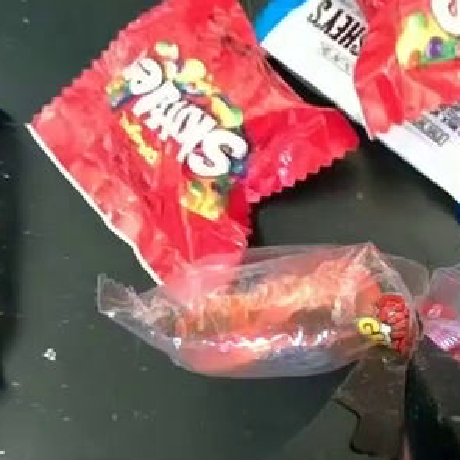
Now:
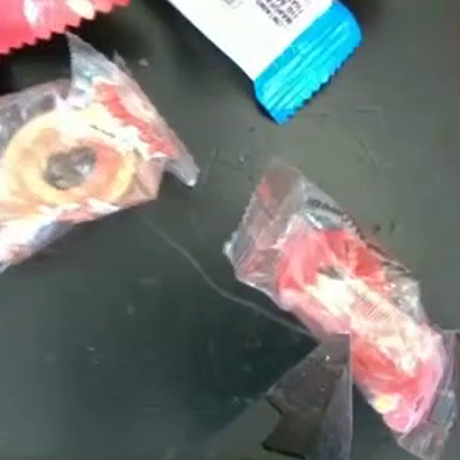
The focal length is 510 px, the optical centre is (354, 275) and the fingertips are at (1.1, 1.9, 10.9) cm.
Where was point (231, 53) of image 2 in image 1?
[442, 184]
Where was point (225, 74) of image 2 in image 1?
[429, 194]
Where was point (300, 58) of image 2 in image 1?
out of view
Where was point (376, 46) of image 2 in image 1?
out of view
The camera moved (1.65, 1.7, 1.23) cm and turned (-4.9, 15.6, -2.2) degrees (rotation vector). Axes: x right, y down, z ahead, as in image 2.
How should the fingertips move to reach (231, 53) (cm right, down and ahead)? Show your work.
In image 1: (442, 184)
Lens distortion: small
Corrected for the turn = (442, 184) rotated by (4.9, -15.6, 2.2) degrees = (307, 140)
Shift in y = 140 - 53 = 87 px
Pixels from centre = 140 - 275 = -135 px
Depth = (focal length · move down - pixels from centre · move ahead) / shift = (510 · 1.7 - (-135) · 1.23) / 87 = (867 - (-166.05)) / 87 = 1033.05 / 87 = 11.9 cm
Right of the camera = (x - centre x) · depth / focal length = (231 - 354) · 11.9 / 510 = -2.9 cm
Down from the camera = (y - centre y) · depth / focal length = (53 - 275) · 11.9 / 510 = -5.2 cm
Offset = (right, down, depth) - fingertips = (-2.9, -5.2, 11.9) - (1.1, 1.9, 10.9) = (-4.0, -7.1, 1.0) cm
Would the fingertips close on that exact spot? no
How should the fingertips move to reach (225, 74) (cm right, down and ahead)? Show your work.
In image 1: (429, 194)
Lens distortion: small
Corrected for the turn = (429, 194) rotated by (4.9, -15.6, 2.2) degrees = (293, 149)
Shift in y = 149 - 74 = 75 px
Pixels from centre = 149 - 275 = -126 px
Depth = (focal length · move down - pixels from centre · move ahead) / shift = (510 · 1.7 - (-126) · 1.23) / 75 = (867 - (-154.98)) / 75 = 1021.98 / 75 = 13.6 cm
Right of the camera = (x - centre x) · depth / focal length = (225 - 354) · 13.6 / 510 = -3.4 cm
Down from the camera = (y - centre y) · depth / focal length = (74 - 275) · 13.6 / 510 = -5.4 cm
Offset = (right, down, depth) - fingertips = (-3.4, -5.4, 13.6) - (1.1, 1.9, 10.9) = (-4.5, -7.3, 2.7) cm
Would the fingertips close on that exact spot? no
